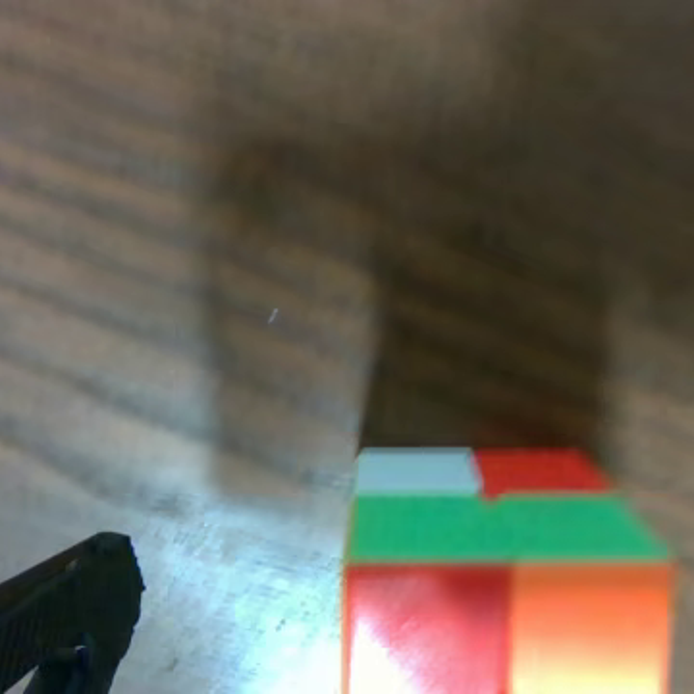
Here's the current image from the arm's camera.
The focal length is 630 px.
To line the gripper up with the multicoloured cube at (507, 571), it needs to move 1.3cm right.
